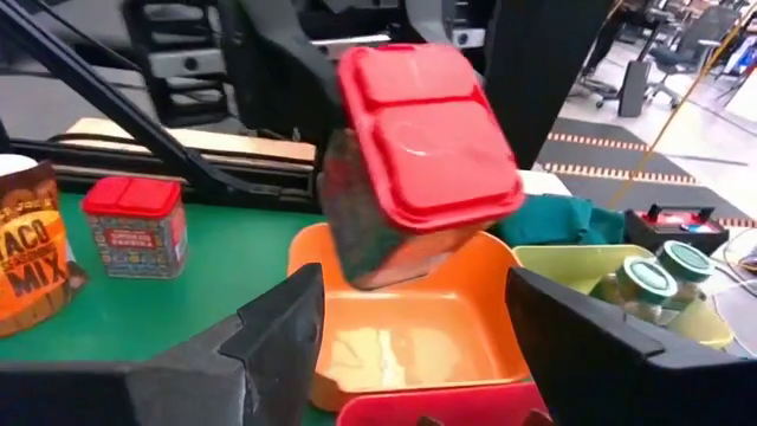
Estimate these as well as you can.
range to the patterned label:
0.325 m.
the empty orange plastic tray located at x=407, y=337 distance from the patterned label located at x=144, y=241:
0.245 m.
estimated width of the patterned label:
0.060 m.
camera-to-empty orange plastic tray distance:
0.355 m.
